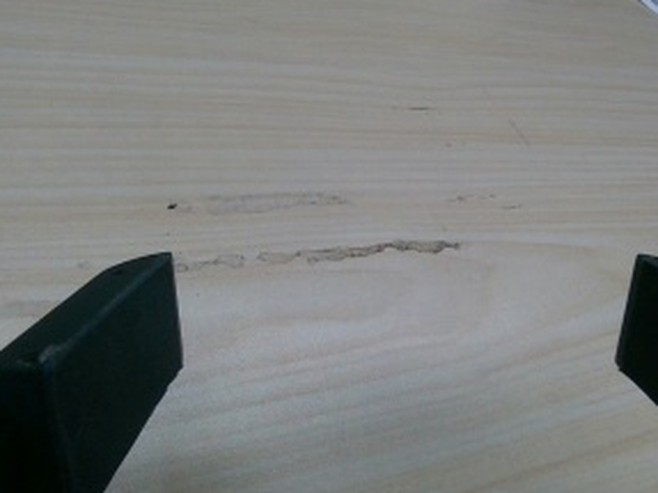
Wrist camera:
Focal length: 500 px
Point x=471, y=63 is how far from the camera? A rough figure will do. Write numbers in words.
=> twenty-seven centimetres
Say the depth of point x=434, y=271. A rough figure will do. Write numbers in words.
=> sixteen centimetres
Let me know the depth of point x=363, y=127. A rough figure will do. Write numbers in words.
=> twenty-one centimetres
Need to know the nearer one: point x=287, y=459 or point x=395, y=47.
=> point x=287, y=459
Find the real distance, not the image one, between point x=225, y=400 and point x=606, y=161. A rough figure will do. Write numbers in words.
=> twenty centimetres
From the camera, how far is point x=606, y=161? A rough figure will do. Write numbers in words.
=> twenty-two centimetres
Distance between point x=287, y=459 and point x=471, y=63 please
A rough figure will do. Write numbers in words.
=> twenty-three centimetres
